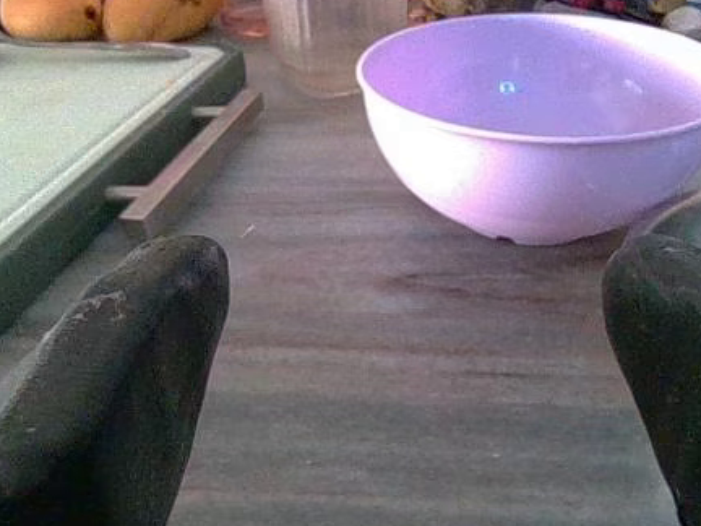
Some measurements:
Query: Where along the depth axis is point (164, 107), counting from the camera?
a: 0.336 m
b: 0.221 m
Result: a
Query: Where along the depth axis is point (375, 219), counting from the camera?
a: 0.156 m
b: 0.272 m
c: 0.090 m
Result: b
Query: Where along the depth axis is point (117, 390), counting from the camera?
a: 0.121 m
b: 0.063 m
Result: b
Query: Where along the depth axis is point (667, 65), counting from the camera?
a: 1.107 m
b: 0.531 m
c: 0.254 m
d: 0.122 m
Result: c
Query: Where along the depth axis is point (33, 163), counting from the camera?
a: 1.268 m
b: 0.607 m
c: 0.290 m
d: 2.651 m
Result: c
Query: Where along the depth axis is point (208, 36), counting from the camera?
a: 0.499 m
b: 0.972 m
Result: a
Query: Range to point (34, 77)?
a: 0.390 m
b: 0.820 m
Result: a
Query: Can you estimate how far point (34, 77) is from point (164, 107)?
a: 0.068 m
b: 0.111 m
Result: b
